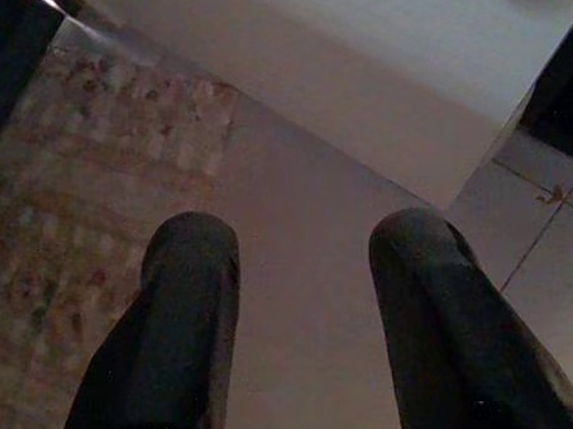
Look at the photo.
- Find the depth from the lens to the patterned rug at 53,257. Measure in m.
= 0.758
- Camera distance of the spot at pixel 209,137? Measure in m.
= 0.720
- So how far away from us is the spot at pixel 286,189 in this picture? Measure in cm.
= 68.4
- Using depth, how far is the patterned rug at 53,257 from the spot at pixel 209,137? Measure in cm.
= 30.1
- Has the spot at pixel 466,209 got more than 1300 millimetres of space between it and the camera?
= No
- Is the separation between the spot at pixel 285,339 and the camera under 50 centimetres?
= No
